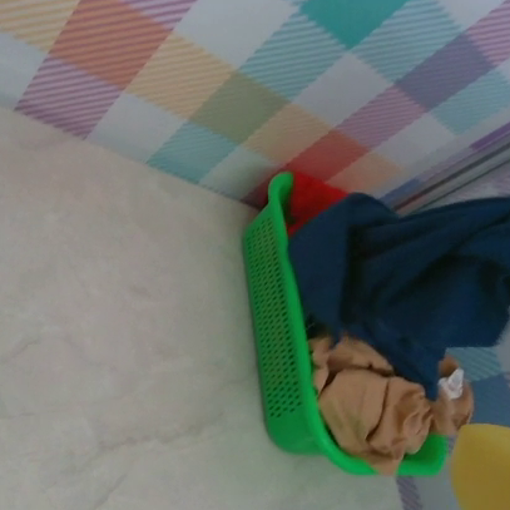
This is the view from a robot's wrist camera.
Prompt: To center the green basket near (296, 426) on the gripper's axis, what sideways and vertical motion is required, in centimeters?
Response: The in-plane displacement from the gripper axis to the green basket near (296, 426) amounts to 9.9 cm to the right and 30.1 cm down.

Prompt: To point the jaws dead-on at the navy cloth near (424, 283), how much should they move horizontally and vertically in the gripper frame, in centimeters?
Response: In the gripper's own frame, pointing the fingers straight at the navy cloth near (424, 283) calls for a shift of 21.0 cm to the right and 14.5 cm down.

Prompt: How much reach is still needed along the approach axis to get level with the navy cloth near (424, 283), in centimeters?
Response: Roughly 33.8 cm.

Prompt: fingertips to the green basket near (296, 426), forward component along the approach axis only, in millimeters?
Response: 316 mm from the fingertips.

